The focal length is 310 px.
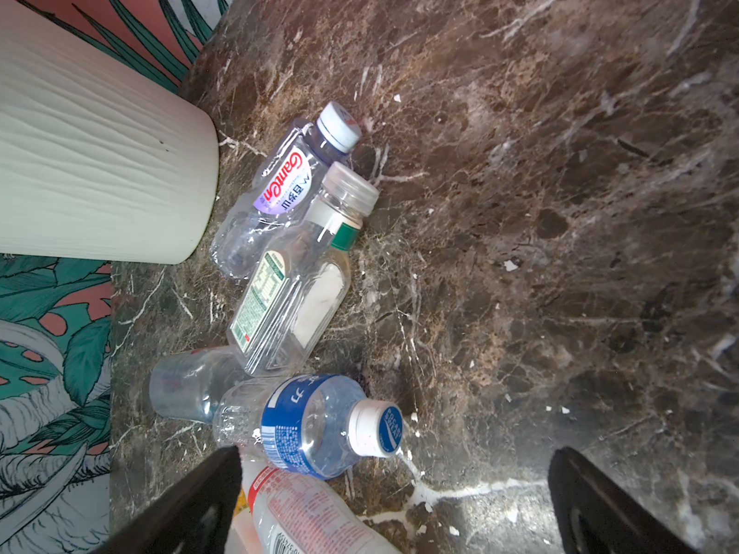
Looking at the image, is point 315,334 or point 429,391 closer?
point 429,391

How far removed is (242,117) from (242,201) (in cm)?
18.8

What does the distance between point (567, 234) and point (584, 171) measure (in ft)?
0.106

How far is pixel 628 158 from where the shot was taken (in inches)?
5.87

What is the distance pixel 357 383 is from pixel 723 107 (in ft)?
0.789

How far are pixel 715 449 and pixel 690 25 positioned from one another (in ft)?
0.597

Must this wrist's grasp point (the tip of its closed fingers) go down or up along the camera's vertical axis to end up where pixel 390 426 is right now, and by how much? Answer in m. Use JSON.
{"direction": "down", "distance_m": 0.031}

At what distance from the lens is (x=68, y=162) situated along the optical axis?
32.5cm

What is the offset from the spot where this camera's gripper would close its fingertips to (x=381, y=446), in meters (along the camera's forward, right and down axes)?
(0.085, 0.001, 0.039)

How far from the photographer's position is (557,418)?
15.7 cm

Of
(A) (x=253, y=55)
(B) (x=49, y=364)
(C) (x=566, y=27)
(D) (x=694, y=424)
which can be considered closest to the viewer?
(D) (x=694, y=424)

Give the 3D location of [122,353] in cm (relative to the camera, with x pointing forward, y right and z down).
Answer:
(62.1, -46.3, 13.7)

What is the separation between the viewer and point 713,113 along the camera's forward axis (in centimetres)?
13.1

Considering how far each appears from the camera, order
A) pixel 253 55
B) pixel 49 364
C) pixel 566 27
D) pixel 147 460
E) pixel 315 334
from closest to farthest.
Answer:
pixel 566 27, pixel 315 334, pixel 253 55, pixel 147 460, pixel 49 364

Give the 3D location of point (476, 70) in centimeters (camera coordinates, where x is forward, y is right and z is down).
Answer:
(20.9, 7.3, -13.0)

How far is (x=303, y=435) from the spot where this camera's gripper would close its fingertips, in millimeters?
115

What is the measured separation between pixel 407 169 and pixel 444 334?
120 mm

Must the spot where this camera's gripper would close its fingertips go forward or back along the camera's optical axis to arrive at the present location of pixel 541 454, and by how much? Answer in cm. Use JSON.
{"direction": "forward", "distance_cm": 6.7}

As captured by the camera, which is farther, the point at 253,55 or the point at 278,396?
the point at 253,55

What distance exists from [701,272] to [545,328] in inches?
2.73

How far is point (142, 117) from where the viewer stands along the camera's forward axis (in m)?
0.371

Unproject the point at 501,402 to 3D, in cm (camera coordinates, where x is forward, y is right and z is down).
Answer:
(17.6, 7.8, 7.0)

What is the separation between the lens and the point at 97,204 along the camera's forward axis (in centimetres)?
35.4

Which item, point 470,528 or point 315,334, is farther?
point 315,334

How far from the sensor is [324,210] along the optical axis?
226mm

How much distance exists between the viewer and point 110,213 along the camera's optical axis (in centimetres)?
36.6

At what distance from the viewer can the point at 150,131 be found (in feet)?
1.232
